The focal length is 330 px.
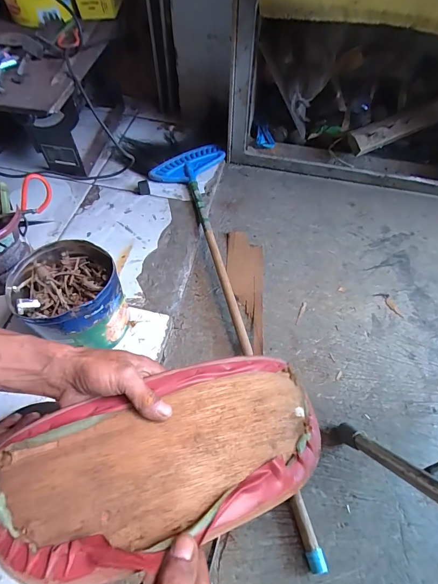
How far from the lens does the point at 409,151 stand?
861mm

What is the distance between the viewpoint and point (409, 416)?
0.57 m

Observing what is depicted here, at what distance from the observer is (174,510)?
309 millimetres

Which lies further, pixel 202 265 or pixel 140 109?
pixel 140 109

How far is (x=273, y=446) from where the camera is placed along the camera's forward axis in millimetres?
368

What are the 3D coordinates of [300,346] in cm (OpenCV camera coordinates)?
(15.1, 10.1, 62.8)

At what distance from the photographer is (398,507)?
49.9 centimetres

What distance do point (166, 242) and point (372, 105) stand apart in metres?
0.66

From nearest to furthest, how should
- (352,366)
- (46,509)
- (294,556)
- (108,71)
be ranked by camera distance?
(46,509) < (294,556) < (352,366) < (108,71)

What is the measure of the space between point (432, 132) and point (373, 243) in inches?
13.86

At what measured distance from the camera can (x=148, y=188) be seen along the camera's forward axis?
0.79m

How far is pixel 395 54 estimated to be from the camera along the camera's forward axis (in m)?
0.77

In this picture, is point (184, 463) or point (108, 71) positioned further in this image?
point (108, 71)

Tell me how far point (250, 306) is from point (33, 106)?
1.738 feet

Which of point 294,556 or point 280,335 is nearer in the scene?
point 294,556

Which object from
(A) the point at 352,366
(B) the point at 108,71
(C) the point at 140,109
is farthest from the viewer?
(C) the point at 140,109

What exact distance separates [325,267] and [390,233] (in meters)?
0.20

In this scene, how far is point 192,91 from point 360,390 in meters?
0.88

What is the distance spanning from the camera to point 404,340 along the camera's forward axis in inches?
25.05

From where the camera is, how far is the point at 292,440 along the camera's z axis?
38.4cm

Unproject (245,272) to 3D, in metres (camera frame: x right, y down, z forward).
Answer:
(0.055, -0.041, 0.692)

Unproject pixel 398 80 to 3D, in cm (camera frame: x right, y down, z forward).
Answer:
(44.2, -52.1, 80.9)

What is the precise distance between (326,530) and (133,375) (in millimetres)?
377
